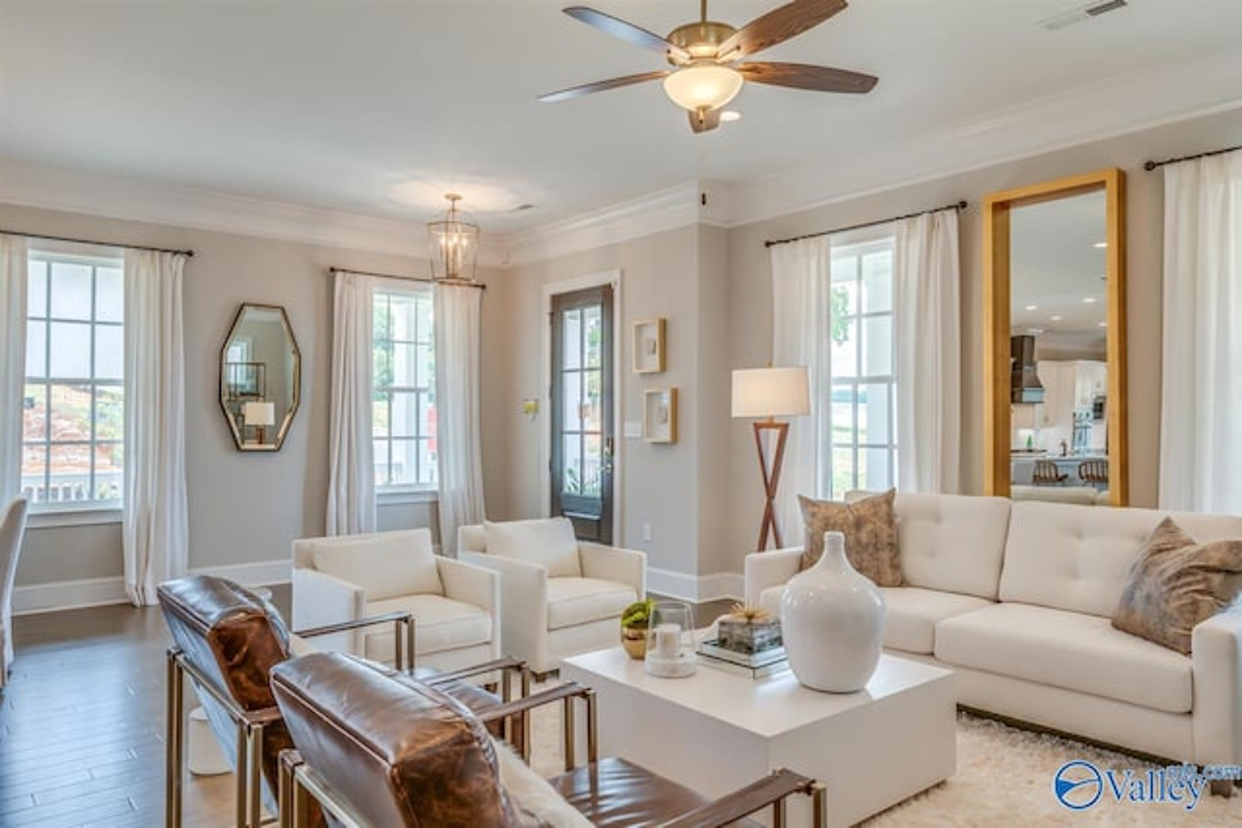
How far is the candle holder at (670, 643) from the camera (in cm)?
277.1
